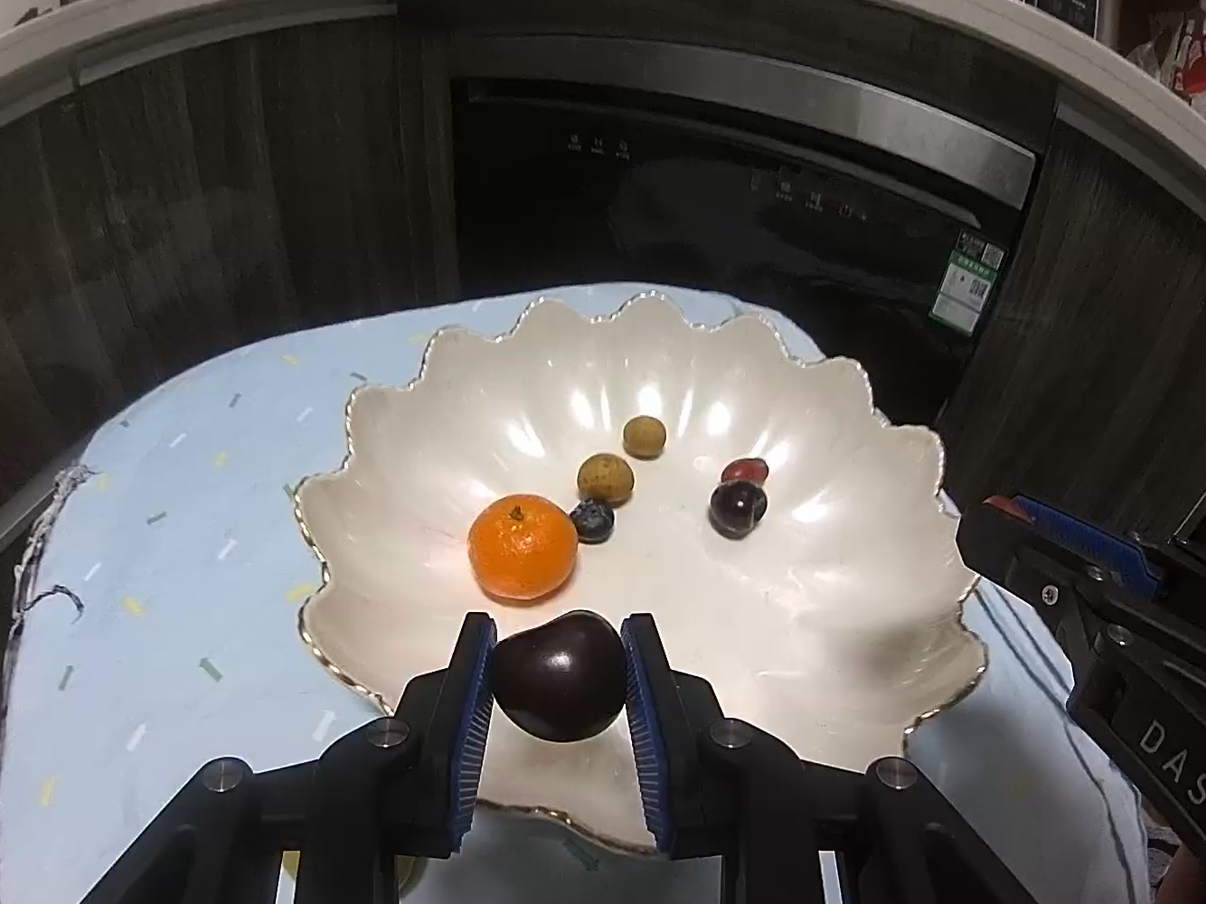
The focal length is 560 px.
In the real world, how wide is the mandarin near 521,541, in centimetres? Answer in a sentence.

The physical width of the mandarin near 521,541 comes out to 4.6 centimeters.

depth check: the dark round fruit near 556,674 vs the mandarin near 521,541, which is farther
Answer in a sentence.

Of the two, the dark round fruit near 556,674 and the mandarin near 521,541, the farther is the mandarin.

What's the depth of the white scalloped bowl in this frame, in centimetres? Answer in a sentence.

The camera depth at the white scalloped bowl is 22.7 centimeters.

